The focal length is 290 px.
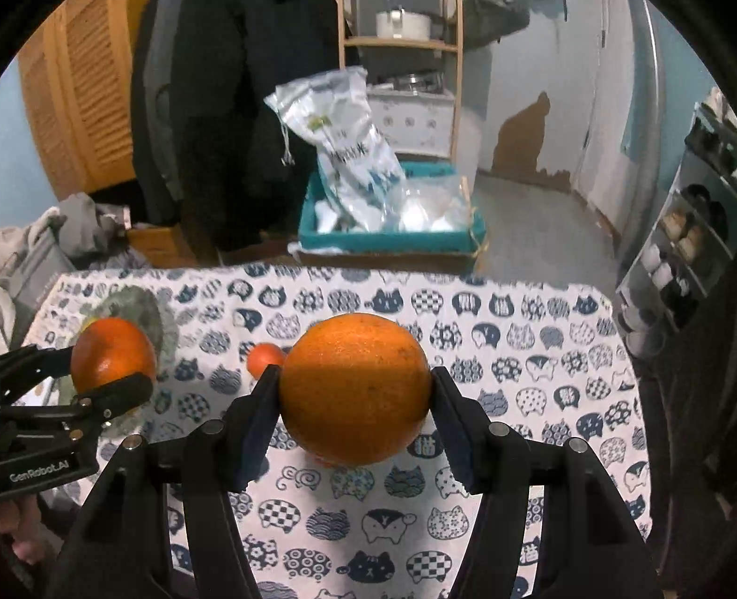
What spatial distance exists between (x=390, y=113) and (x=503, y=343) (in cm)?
58.7

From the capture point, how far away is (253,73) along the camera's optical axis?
0.42 metres

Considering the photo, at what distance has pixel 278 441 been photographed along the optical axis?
26.5 centimetres

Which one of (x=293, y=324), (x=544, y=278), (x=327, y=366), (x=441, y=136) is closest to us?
(x=327, y=366)

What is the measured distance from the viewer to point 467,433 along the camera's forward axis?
0.07 meters

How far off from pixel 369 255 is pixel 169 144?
519 mm

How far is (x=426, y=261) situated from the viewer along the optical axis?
55.1 centimetres

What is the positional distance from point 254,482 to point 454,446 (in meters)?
0.25

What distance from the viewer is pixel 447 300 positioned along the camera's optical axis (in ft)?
1.21

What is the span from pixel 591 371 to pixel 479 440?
35.0cm

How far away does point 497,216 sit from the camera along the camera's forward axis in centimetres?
120.8

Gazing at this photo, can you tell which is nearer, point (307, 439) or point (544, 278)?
point (307, 439)

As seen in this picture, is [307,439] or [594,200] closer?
[307,439]

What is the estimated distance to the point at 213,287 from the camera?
14.79 inches

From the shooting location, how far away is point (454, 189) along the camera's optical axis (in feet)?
1.59

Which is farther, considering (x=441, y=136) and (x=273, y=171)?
(x=441, y=136)

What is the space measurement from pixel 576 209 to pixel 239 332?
5.847ft

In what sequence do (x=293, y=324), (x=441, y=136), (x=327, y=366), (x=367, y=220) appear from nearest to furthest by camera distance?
1. (x=327, y=366)
2. (x=293, y=324)
3. (x=367, y=220)
4. (x=441, y=136)

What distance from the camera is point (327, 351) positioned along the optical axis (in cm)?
10.0

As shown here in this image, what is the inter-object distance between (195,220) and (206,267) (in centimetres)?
38.3

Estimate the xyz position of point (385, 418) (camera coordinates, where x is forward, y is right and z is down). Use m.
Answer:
(0.092, 0.006, 0.040)

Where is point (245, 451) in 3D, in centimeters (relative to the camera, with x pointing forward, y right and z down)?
(6.7, -3.4, 4.3)

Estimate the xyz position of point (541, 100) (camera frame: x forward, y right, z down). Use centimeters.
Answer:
(106.7, 94.1, -105.7)
